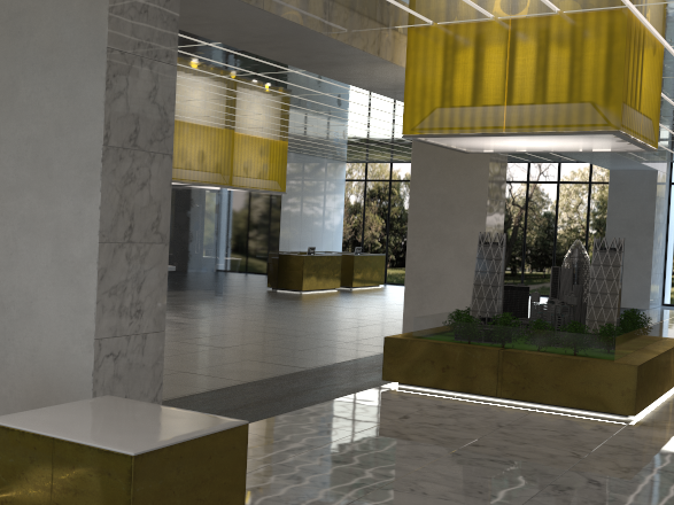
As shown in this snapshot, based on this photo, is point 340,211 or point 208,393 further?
point 340,211

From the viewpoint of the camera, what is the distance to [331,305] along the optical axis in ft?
113

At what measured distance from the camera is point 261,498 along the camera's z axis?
962cm

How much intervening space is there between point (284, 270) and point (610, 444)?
88.0 ft

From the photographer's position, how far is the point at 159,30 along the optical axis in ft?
35.0

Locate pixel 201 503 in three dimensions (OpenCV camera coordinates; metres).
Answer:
(-0.92, 1.74, 6.87)

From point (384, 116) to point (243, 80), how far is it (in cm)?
792

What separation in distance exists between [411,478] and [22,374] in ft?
14.0

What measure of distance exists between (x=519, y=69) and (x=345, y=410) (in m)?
5.81

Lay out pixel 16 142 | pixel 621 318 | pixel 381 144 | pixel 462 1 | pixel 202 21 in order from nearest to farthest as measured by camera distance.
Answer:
pixel 16 142, pixel 202 21, pixel 462 1, pixel 621 318, pixel 381 144

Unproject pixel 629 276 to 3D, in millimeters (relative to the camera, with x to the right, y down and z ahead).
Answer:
(10770, 910, 43586)

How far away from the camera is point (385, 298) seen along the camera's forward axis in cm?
3977

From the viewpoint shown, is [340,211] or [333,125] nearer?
[333,125]

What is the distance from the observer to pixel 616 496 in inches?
449

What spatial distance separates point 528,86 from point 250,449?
24.9 ft

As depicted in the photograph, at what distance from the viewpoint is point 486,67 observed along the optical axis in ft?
54.1

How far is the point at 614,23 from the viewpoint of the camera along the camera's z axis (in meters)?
15.8

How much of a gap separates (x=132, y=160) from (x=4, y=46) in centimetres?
195

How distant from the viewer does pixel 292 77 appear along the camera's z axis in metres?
22.4

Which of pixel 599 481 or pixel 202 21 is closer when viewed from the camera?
pixel 599 481

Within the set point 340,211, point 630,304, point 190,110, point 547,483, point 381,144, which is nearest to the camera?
point 547,483

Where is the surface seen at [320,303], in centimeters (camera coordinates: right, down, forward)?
(-60, 176, 3526)

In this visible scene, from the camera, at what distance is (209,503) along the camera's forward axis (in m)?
6.97
